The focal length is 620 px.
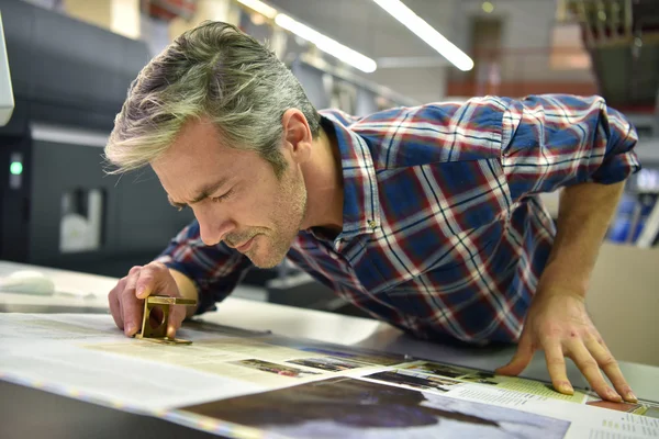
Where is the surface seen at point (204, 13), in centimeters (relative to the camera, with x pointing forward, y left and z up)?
(460, 93, 153)

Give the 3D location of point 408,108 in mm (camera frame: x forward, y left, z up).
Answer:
(1272, -161, 229)

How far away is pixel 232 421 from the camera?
0.50 m

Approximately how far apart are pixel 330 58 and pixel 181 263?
304 inches

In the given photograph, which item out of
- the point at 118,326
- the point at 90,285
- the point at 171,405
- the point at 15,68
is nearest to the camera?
the point at 171,405

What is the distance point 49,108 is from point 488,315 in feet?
5.46

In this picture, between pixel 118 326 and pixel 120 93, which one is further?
pixel 120 93

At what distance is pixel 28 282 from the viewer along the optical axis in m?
1.31

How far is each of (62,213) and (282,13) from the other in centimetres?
181

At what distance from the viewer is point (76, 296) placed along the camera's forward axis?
4.47 feet

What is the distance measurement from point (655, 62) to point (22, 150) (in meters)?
4.61

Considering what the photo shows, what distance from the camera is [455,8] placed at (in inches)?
380

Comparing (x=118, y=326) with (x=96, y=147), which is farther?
(x=96, y=147)

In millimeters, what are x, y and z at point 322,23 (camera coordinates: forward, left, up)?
(9797, 113, 3104)

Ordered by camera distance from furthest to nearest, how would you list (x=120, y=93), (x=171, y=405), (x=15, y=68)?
(x=120, y=93), (x=15, y=68), (x=171, y=405)

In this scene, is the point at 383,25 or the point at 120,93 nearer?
the point at 120,93

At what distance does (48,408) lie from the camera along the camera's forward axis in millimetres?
574

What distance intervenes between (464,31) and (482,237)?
11238mm

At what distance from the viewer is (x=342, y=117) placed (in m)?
1.35

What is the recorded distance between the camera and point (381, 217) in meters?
1.12

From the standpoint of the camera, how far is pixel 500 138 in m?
1.09

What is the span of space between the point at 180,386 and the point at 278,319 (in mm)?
842

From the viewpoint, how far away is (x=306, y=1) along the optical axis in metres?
9.95
